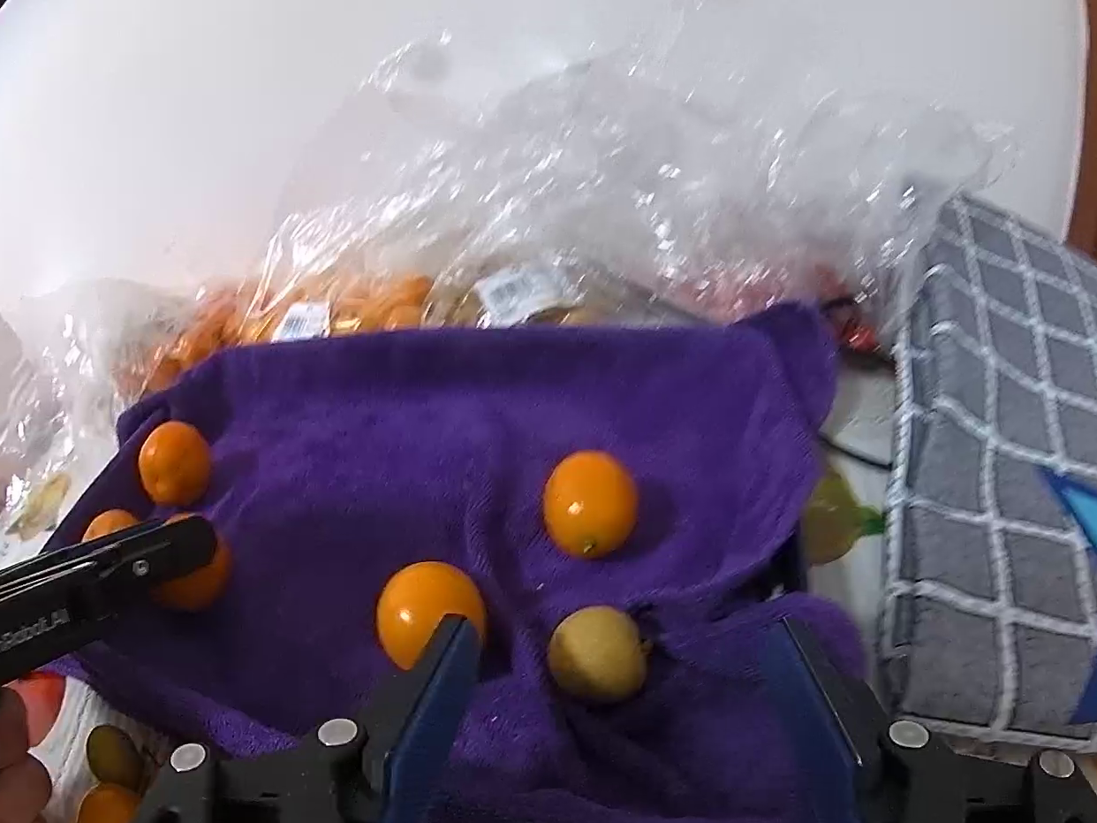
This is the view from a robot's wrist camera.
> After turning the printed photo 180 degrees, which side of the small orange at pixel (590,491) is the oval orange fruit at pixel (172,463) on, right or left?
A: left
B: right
B
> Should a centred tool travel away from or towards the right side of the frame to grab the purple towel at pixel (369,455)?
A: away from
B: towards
A
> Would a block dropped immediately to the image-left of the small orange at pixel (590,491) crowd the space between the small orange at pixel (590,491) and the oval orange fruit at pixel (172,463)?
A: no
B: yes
B
